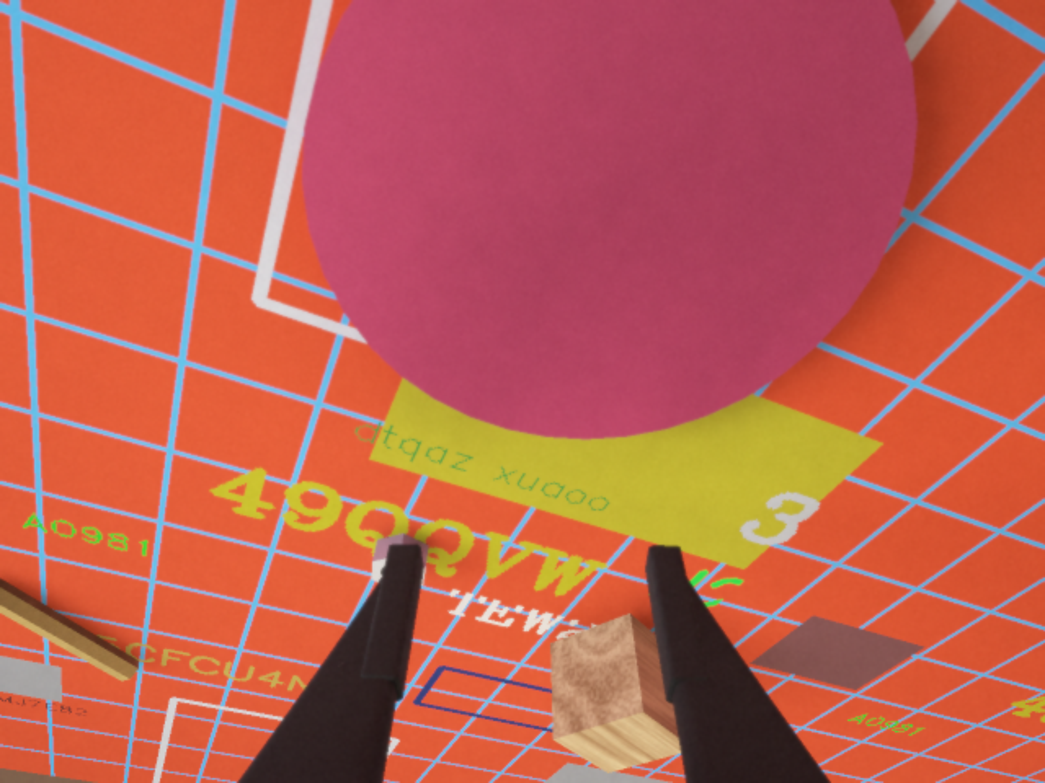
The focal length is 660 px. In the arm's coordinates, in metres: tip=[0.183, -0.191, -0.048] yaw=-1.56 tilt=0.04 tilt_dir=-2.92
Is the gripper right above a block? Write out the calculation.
Block: pixel (611, 695)
Where the gripper would land: (533, 465)
Error right in the image ≈ 0.019 m
Error up in the image ≈ -0.065 m
Image right, in the arm's axes = (cos(yaw), sin(yaw)) = (cos(-1.56), sin(-1.56)) = (0.011, -1.000)
Image up, in the arm's axes = (-sin(yaw), cos(yaw)) = (1.000, 0.011)
Move = error right · image right + error up · image up = 0.019 · (0.011, -1.000) + (-0.065) · (1.000, 0.011) = (-0.065, -0.020) m
New position = tip + move = (0.183, -0.191) + (-0.065, -0.020) = (0.118, -0.211) m
Length of the move = √((-0.065)² + (-0.020)²) = 0.068 m
Lined up (within 0.02 m)? 0.068 ≥ 0.02, so no
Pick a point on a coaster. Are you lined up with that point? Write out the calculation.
Coaster: pixel (604, 196)
Where the gripper would land: (533, 465)
Error right in the image ≈ 0.011 m
Error up in the image ≈ 0.064 m
Image right, in the arm's axes = (cos(yaw), sin(yaw)) = (cos(-1.56), sin(-1.56)) = (0.011, -1.000)
Image up, in the arm's axes = (-sin(yaw), cos(yaw)) = (1.000, 0.011)
Move = error right · image right + error up · image up = 0.011 · (0.011, -1.000) + 0.064 · (1.000, 0.011) = (0.064, -0.010) m
New position = tip + move = (0.183, -0.191) + (0.064, -0.010) = (0.247, -0.201) m
Length of the move = √(0.064² + (-0.010)²) = 0.065 m
Lined up (within 0.02 m)? 0.065 ≥ 0.02, so no
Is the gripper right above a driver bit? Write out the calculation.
Driver bit: pixel (66, 633)
Where the gripper would land: (533, 465)
Error right in the image ≈ -0.132 m
Error up in the image ≈ -0.064 m
Image right, in the arm's axes = (cos(yaw), sin(yaw)) = (cos(-1.56), sin(-1.56)) = (0.011, -1.000)
Image up, in the arm's axes = (-sin(yaw), cos(yaw)) = (1.000, 0.011)
Move = error right · image right + error up · image up = -0.132 · (0.011, -1.000) + (-0.064) · (1.000, 0.011) = (-0.065, 0.131) m
New position = tip + move = (0.183, -0.191) + (-0.065, 0.131) = (0.118, -0.060) m
Length of the move = √((-0.065)² + 0.131²) = 0.146 m
Lined up (within 0.02 m)? 0.146 ≥ 0.02, so no
